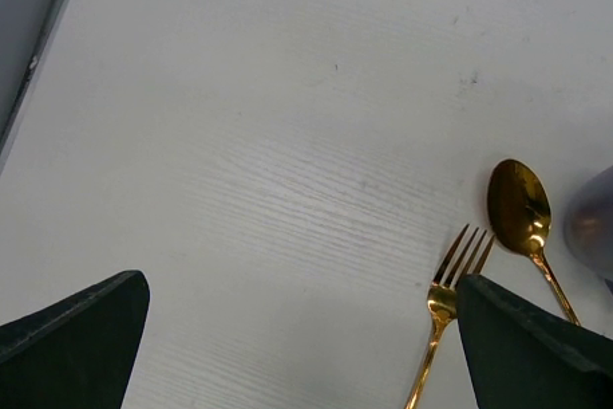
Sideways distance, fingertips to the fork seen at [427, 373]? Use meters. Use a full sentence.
The horizontal offset in the image from the tool tip to the fork seen at [427, 373] is 0.075 m to the right.

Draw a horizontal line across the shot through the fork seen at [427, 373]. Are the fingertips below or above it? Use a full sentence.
The fingertips appear above the fork seen at [427, 373] in the shot.

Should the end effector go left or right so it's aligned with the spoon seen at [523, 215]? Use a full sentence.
The lateral correction needed for the spoon seen at [523, 215] is to the right.

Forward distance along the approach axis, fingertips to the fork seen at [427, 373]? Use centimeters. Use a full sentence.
Along where the gripper points, the separation between its tips and the fork seen at [427, 373] is 5.9 cm.

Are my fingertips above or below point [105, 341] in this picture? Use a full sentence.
In the picture, the fingertips are above point [105, 341].

